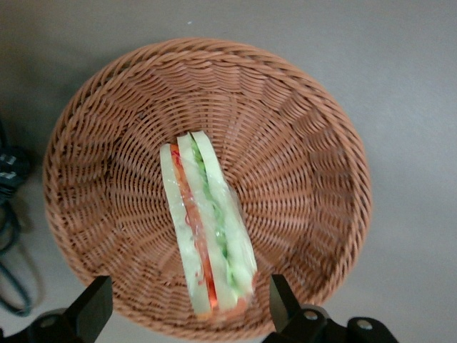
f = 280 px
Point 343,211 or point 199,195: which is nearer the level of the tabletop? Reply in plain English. Point 343,211 is lower.
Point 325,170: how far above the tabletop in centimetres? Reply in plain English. It's 2.6 cm up.
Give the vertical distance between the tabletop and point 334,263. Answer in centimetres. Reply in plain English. It's 4.9 cm up.
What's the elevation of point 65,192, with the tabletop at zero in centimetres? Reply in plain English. It's 5.0 cm up.
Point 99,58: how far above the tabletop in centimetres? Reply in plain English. It's 0.0 cm up.
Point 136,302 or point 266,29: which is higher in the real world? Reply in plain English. It's point 136,302.
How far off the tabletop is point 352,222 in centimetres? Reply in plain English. It's 5.4 cm up.
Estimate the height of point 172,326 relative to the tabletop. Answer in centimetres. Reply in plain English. Its height is 5.5 cm.
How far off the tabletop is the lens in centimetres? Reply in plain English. It's 27.8 cm up.
